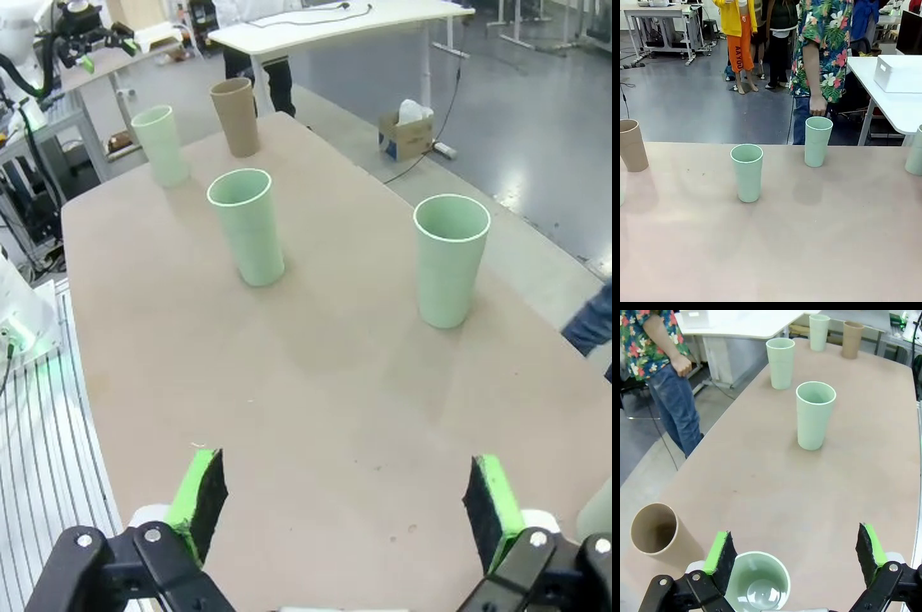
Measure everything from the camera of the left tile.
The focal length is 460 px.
1. what is distance of the brown cup at column 236, row 115 to the camera
I need it in mm. A rough figure will do. Reply in plain English.
896mm or so.
2. what is distance of the spot at pixel column 153, row 458 to the camera
I need it in mm. A rough figure will do. Reply in plain English.
526mm or so.
3. what is distance of the tan table at column 329, row 370 to the camera
I need it in mm. A rough figure will do. Reply in plain English.
574mm or so.
4. what is distance of the spot at pixel column 490, row 108 to the camera
I need it in mm. A rough figure will do. Reply in plain English.
2839mm or so.
